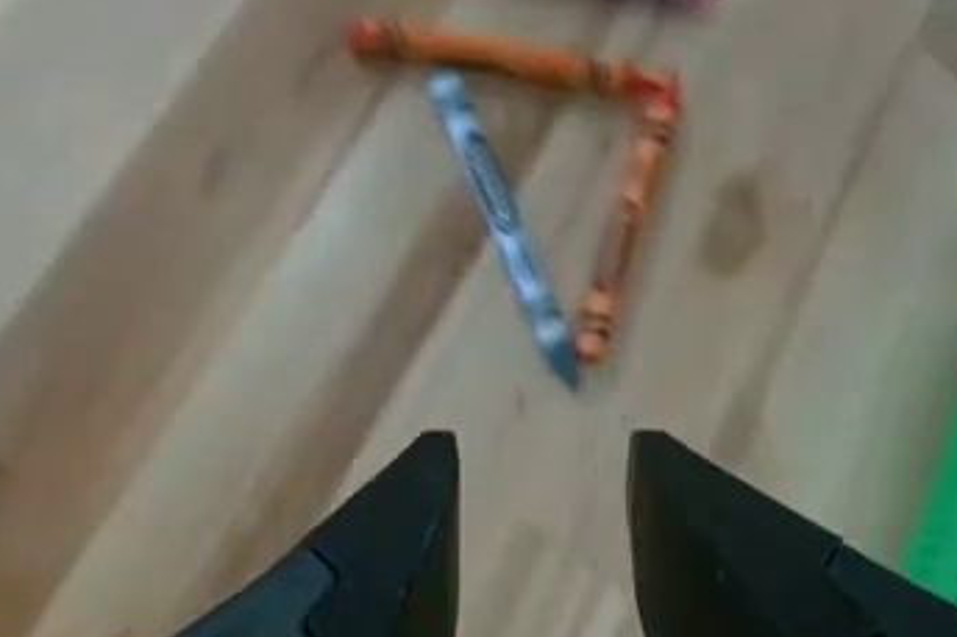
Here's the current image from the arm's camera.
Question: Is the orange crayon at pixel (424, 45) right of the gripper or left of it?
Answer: It's left for the orange crayon at pixel (424, 45).

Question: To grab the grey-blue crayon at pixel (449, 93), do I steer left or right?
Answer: I'm going with left.

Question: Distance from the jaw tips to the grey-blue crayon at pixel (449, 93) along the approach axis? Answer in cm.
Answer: It's 15.5 cm.

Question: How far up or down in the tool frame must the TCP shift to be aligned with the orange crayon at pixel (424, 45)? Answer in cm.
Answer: The gripper should go 4.2 cm up.

